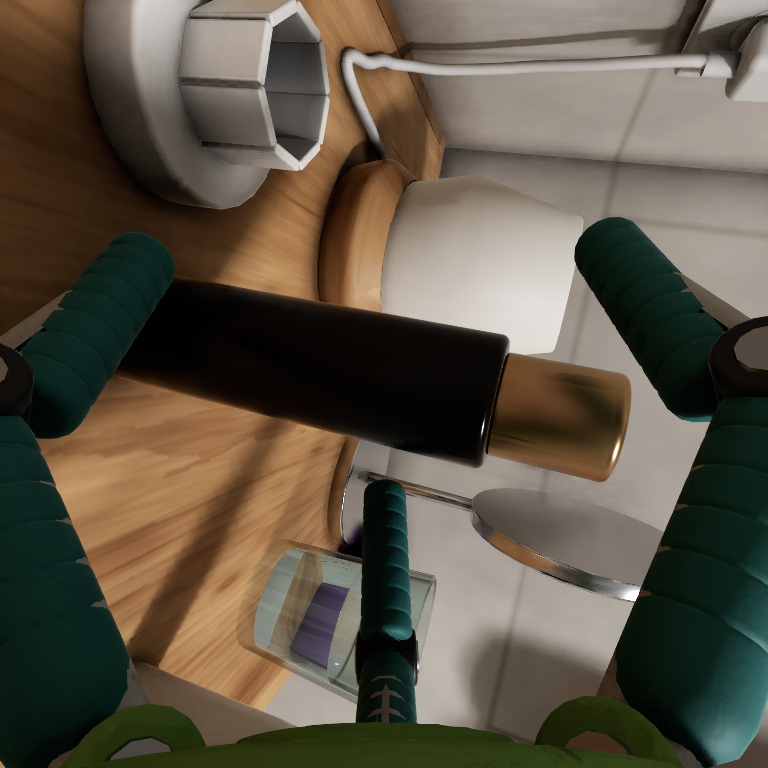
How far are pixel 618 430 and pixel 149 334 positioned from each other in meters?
0.117

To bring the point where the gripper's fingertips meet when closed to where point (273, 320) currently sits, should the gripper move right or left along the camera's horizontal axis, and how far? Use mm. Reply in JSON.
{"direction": "left", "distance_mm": 26}

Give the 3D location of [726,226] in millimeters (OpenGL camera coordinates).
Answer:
(285, 131, -419)

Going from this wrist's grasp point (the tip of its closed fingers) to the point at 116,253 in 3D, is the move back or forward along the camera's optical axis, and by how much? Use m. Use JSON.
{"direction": "back", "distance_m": 0.032}

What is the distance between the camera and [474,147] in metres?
0.468

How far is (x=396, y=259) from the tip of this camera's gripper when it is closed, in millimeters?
133

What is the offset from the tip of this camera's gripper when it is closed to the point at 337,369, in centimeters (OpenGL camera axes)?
(-0.9, -0.5, 1.2)

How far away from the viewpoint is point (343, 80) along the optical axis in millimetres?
248

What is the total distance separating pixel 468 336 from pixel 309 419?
0.147 feet

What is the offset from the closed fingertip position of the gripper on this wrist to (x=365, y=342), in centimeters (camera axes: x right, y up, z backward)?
(-0.3, 0.2, 1.1)

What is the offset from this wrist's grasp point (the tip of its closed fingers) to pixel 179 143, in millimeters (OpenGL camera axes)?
(-53, 56, -4)

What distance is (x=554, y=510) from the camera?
0.391 meters

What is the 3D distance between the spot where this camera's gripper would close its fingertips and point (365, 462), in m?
0.265

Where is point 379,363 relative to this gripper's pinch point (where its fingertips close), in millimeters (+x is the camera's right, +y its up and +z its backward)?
(0, -3, 14)

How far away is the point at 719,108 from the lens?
0.327 m

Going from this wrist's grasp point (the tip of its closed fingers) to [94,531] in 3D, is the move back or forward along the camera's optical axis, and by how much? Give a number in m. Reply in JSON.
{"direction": "forward", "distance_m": 0.025}

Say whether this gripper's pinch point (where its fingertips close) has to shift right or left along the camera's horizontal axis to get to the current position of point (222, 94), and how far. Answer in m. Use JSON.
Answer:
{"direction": "left", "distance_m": 0.039}

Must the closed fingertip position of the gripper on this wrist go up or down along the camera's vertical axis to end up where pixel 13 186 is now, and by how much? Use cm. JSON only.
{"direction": "up", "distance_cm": 3.6}

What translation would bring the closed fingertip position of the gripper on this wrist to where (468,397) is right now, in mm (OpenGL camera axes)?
(20, -11, 20)

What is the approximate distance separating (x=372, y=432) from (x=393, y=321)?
2.8 centimetres
